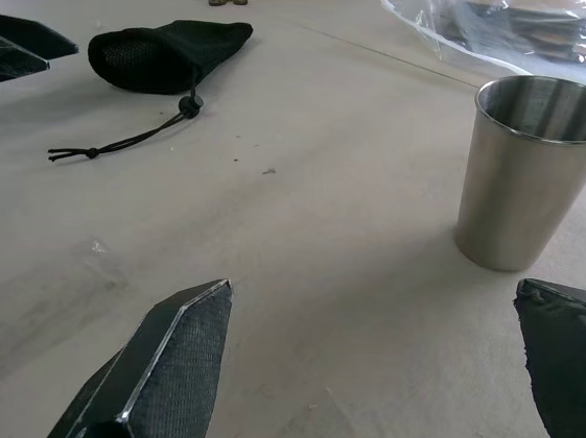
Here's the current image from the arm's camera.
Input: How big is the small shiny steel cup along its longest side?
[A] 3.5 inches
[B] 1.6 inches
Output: [A]
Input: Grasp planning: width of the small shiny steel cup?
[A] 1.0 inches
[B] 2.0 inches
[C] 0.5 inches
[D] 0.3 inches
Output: [B]
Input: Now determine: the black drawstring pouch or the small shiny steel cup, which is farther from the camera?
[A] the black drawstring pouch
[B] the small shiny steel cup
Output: [A]
